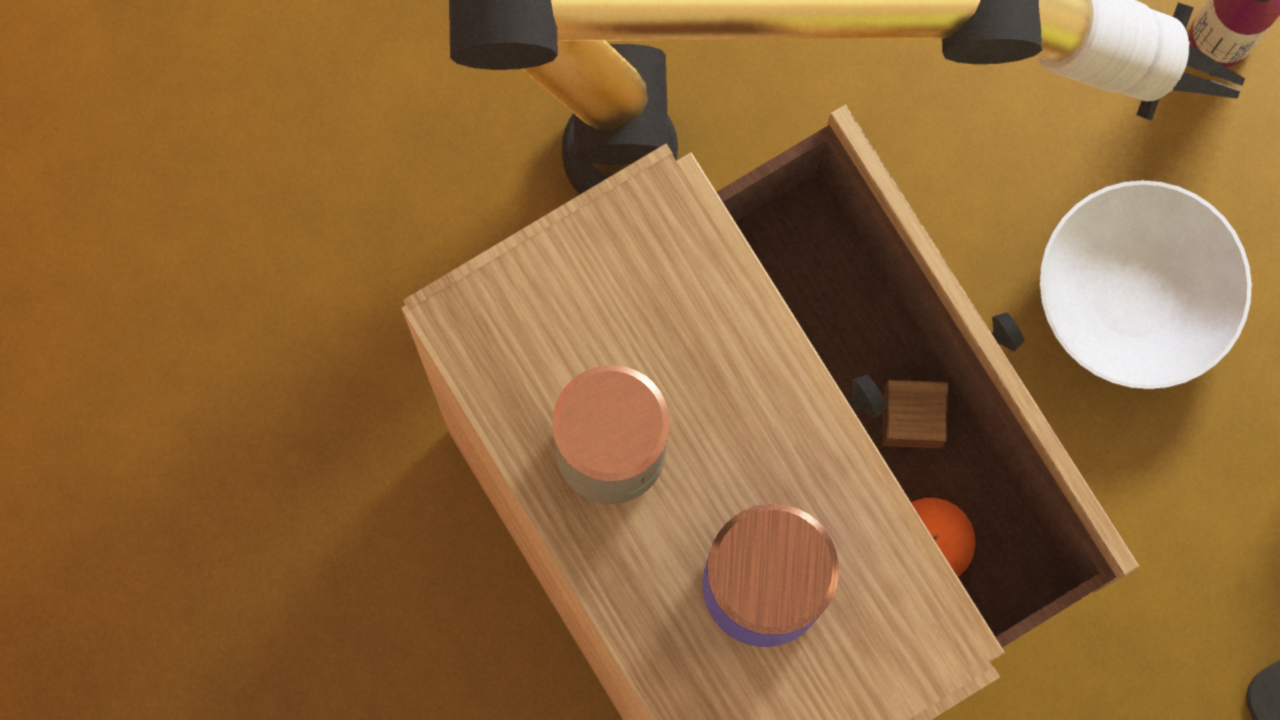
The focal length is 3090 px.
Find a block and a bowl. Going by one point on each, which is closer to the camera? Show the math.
Block: at (915, 414), depth ≈ 209.8 cm
Bowl: at (1145, 284), depth ≈ 244.4 cm
Depths: 209.8 < 244.4
Answer: block
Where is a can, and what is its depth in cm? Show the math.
Location: (770, 575)
Edges: (709, 555), (832, 596)
Size in the image = sqrt((832 - 709)^2 + (596 - 555)^2) = 130 px
Physical size ≈ 7.2 cm
Depth = focal length * physical size / size in the image = 3090 * 7.2 / 130 = 171.1 cm
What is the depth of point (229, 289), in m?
2.441
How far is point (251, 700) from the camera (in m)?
2.390
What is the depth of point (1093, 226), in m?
2.432
